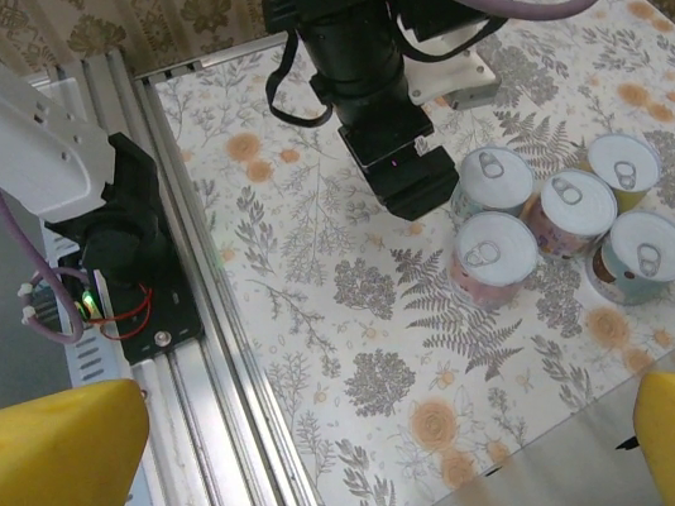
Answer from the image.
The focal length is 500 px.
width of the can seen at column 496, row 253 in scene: 2.8 in.
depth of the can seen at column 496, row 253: 17.6 in.
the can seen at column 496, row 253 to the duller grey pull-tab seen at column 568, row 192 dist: 4.1 in.
